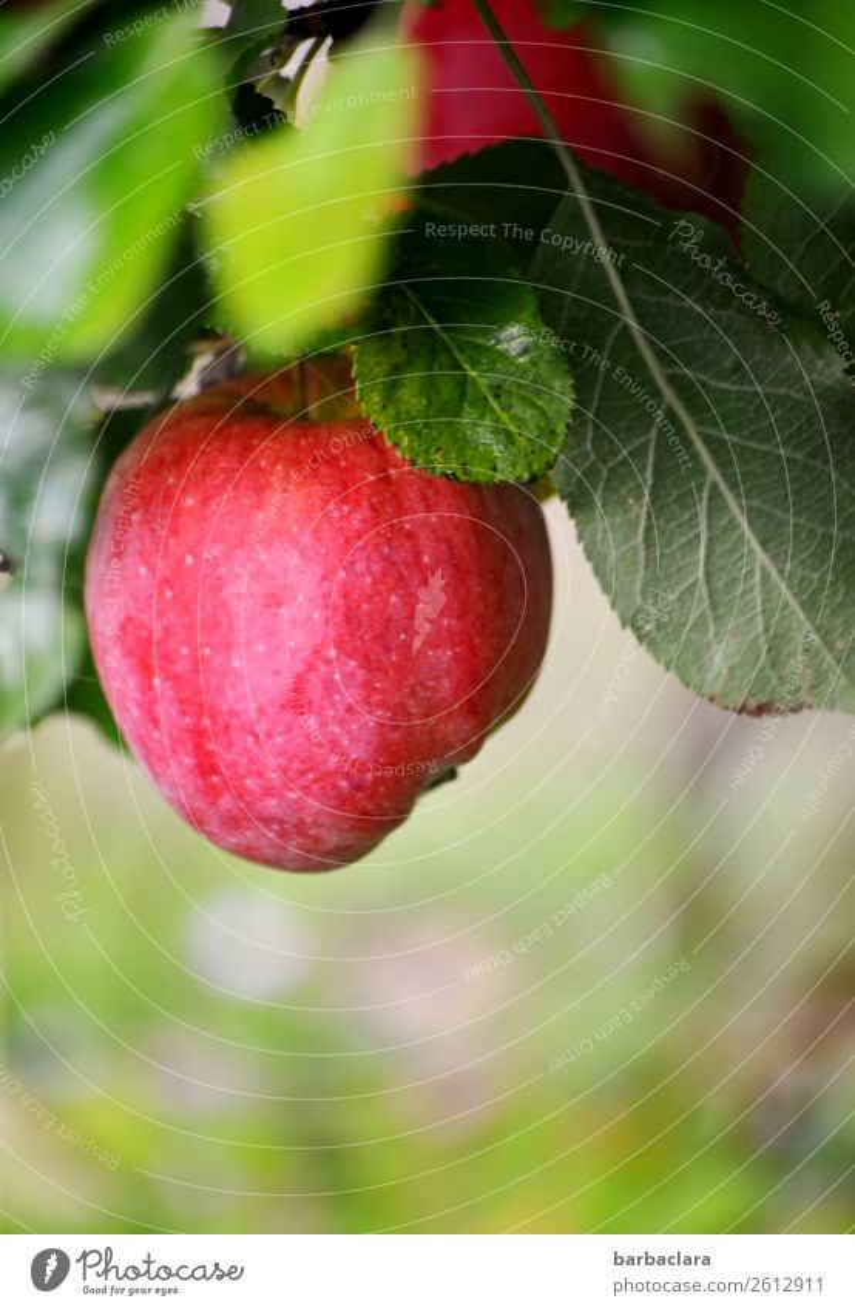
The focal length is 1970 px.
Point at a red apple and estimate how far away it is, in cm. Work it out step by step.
Position in the image: (304, 614)
Opposite edges: (207, 392), (392, 827)
Size in pixels = sqrt((392 - 207)^2 + (827 - 392)^2) = 473 px
Real size ≈ 7.7 cm
Depth = focal length * real size / size in pixels = 1970 * 7.7 / 473 = 32.1 cm
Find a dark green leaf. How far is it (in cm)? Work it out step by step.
Position in the image: (463, 363)
Opposite edges: (414, 218), (510, 480)
Size in pixels = sqrt((510 - 414)^2 + (480 - 218)^2) = 279 px
Real size ≈ 4.3 cm
Depth = focal length * real size / size in pixels = 1970 * 4.3 / 279 = 30.4 cm
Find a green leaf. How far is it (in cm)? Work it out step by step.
Position in the image: (314, 204)
Opposite edges: (246, 337), (391, 47)
Size in pixels = sqrt((391 - 246)^2 + (337 - 47)^2) = 324 px
Real size ≈ 4.9 cm
Depth = focal length * real size / size in pixels = 1970 * 4.9 / 324 = 29.8 cm
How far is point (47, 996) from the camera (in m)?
0.41
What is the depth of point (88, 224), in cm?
31.7
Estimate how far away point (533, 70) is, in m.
0.33
